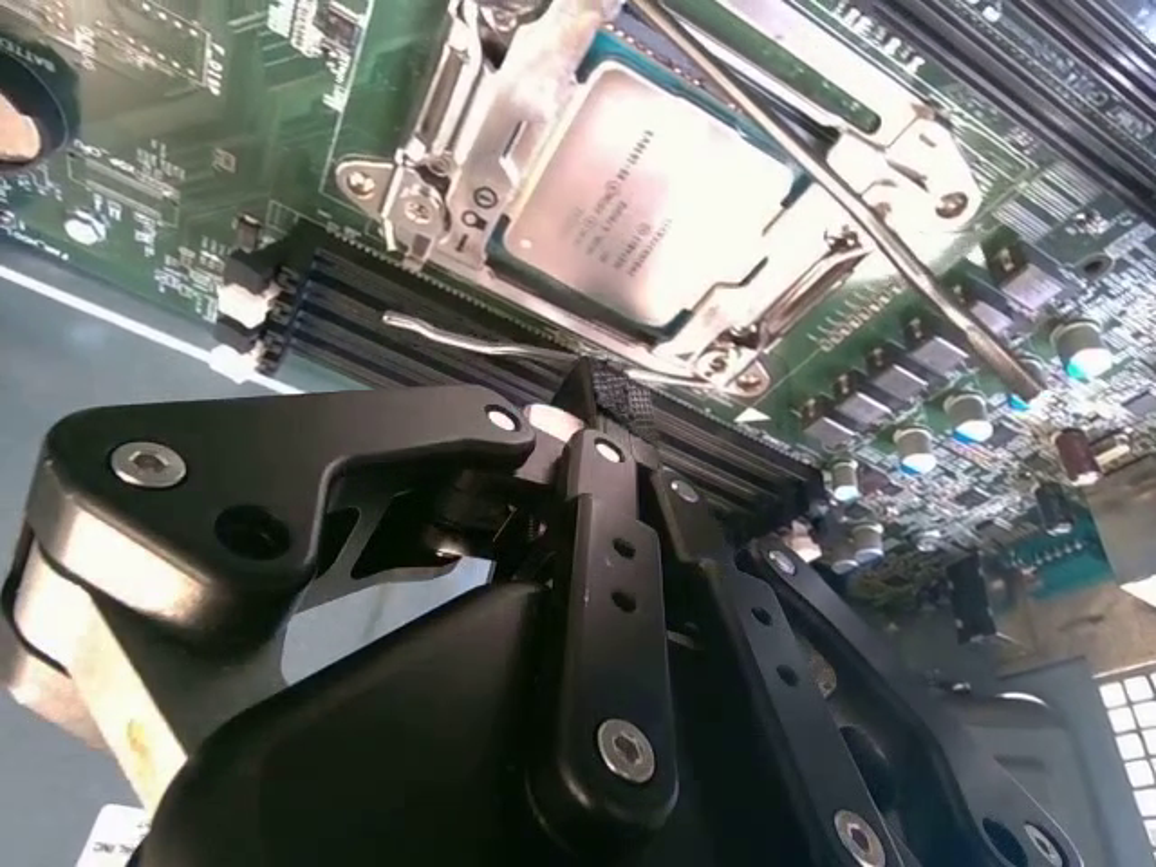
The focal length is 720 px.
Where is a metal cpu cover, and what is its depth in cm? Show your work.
Position in the image: (652, 199)
Opposite edges: (552, 153), (756, 261)
Apparent span = √((756 - 552)² + (261 - 153)²) = 231 px
True span ≈ 4.2 cm
Depth = focal length × true span / apparent span = 720 × 4.2 / 231 = 13.1 cm
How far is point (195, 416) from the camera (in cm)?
7.8
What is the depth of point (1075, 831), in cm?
16.7
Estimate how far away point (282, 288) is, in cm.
14.5
